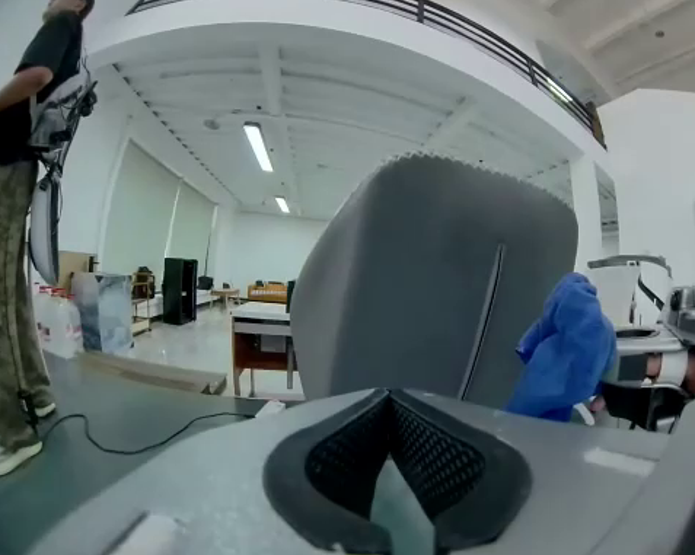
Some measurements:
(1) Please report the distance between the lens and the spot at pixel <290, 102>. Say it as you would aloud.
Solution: two hundred eighteen centimetres
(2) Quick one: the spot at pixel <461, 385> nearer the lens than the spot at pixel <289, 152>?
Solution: yes
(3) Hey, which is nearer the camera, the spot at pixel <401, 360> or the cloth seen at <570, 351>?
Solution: the cloth seen at <570, 351>
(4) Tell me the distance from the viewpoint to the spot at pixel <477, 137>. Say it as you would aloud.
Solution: two hundred twenty-two centimetres
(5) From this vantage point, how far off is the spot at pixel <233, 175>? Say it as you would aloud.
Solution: four hundred thirty-five centimetres
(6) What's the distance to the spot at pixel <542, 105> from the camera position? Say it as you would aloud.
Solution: one hundred thirty-two centimetres
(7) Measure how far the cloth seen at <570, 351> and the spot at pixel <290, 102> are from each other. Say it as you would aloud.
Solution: three hundred five centimetres
